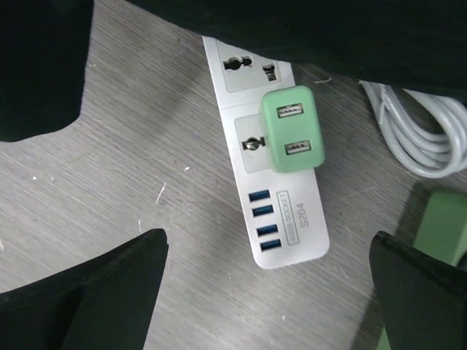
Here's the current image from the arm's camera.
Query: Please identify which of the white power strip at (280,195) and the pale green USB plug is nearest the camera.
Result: the pale green USB plug
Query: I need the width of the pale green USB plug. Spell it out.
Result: three centimetres
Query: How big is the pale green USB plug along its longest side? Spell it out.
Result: four centimetres
